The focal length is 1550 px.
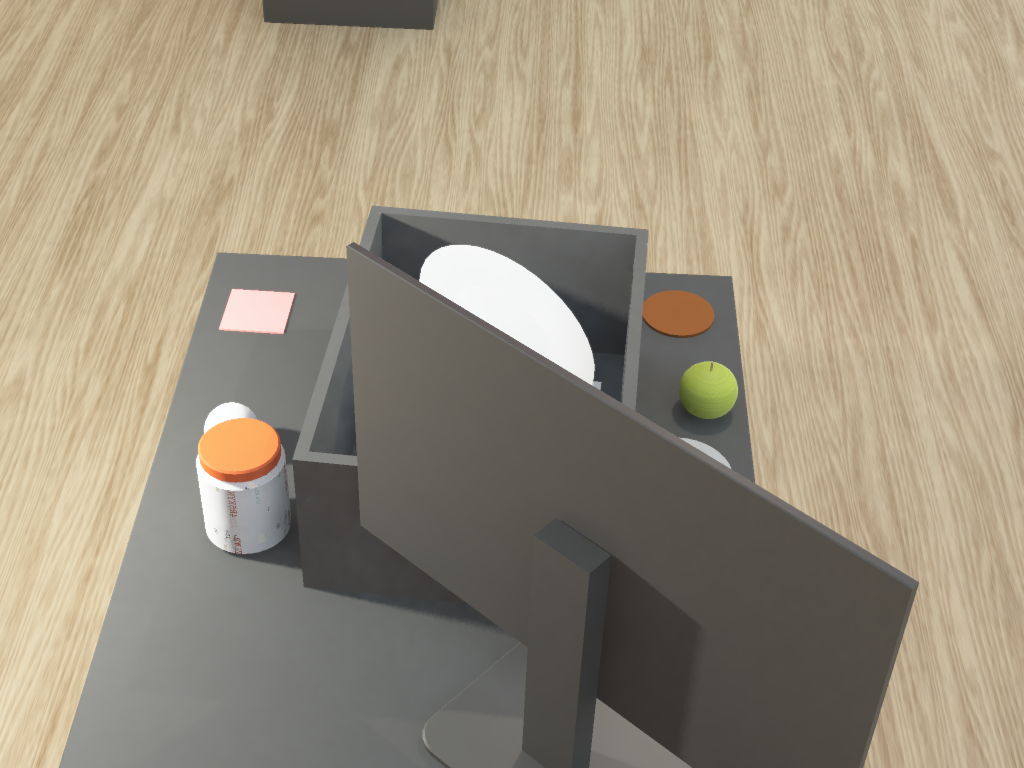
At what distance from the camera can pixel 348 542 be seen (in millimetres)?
1438

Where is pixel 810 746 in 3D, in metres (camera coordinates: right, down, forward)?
(0.212, 0.257, 1.097)

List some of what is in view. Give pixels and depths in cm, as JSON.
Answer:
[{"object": "coaster", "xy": [678, 314], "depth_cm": 181.5}, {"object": "tile", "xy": [257, 311], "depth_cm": 179.9}]

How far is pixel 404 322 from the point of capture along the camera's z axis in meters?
1.194

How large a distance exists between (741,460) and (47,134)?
2.404m

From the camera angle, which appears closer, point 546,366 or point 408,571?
point 546,366

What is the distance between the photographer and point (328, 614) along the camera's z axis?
1462 mm

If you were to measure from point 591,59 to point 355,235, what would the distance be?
0.939m

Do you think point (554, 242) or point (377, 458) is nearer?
point (377, 458)

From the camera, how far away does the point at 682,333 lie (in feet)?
5.868

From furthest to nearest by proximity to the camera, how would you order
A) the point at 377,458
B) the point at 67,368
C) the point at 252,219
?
the point at 252,219, the point at 67,368, the point at 377,458

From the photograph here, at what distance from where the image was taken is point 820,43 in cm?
397.4

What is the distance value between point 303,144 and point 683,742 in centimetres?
255.4

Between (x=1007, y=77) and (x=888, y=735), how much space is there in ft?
6.915

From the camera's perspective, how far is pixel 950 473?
9.146 feet

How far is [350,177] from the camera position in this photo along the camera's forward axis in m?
3.449

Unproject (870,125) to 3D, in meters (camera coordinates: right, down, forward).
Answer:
(0.852, -0.615, 3.679)

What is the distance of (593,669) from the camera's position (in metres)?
1.230
